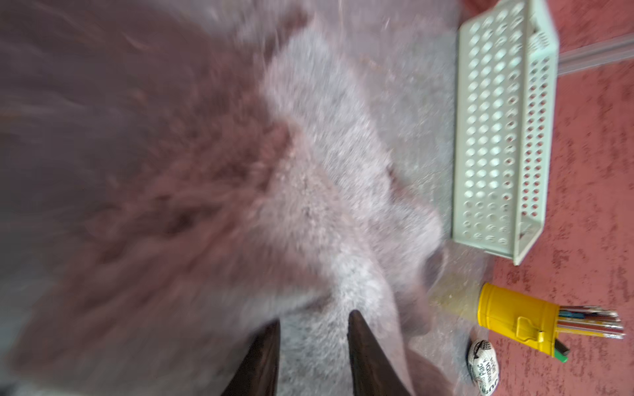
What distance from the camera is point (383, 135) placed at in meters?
0.23

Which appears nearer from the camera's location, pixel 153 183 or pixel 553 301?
pixel 153 183

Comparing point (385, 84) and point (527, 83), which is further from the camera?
point (527, 83)

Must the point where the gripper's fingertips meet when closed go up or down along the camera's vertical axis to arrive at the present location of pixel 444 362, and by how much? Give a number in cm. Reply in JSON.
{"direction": "down", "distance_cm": 21.7}

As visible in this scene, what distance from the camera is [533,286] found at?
0.54 m

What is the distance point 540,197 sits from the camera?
0.46 m

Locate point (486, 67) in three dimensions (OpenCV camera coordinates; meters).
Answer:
(0.236, -0.166, 0.304)

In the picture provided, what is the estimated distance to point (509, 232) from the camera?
302mm

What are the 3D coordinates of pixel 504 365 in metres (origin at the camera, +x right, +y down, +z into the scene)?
(0.500, 0.417, 0.583)

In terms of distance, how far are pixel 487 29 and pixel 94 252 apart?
1.489 feet

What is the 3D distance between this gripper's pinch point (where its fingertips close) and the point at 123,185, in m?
0.10

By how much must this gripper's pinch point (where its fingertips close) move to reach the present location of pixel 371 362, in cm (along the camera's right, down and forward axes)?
(1.7, -0.4, -2.9)

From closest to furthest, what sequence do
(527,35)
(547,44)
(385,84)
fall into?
(385,84)
(527,35)
(547,44)

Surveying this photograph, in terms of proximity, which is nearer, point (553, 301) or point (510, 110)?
point (510, 110)

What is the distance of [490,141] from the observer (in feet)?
1.02

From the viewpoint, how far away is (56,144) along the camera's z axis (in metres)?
0.09

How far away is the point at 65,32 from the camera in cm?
9.0

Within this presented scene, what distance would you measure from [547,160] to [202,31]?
61.9 centimetres

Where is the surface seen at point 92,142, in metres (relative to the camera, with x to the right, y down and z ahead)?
(-0.097, -0.022, 0.097)

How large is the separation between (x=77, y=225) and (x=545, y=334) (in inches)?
25.29

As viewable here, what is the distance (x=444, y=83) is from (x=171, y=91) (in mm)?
339

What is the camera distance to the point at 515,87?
283mm

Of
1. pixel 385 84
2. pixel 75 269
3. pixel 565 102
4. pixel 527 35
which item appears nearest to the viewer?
pixel 75 269

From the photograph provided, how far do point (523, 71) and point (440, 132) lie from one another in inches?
4.28

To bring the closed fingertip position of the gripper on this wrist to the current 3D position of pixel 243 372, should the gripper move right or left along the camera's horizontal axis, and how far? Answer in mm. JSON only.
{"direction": "left", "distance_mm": 21}

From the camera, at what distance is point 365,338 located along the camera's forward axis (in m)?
0.08

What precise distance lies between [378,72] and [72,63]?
0.21 meters
